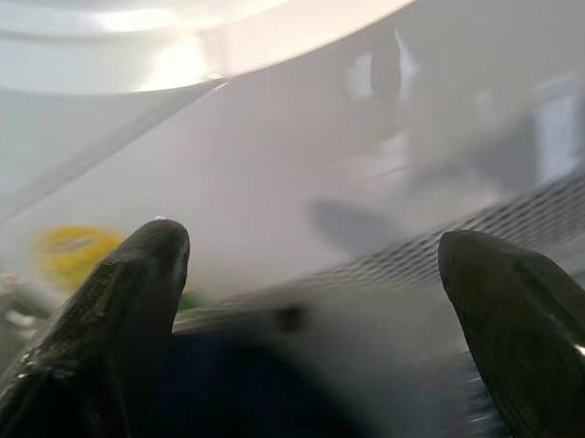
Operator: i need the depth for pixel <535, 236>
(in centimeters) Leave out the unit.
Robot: 21.2
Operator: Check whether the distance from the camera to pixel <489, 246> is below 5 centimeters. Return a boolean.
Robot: False
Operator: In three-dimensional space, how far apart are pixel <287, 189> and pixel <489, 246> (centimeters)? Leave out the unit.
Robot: 12.1
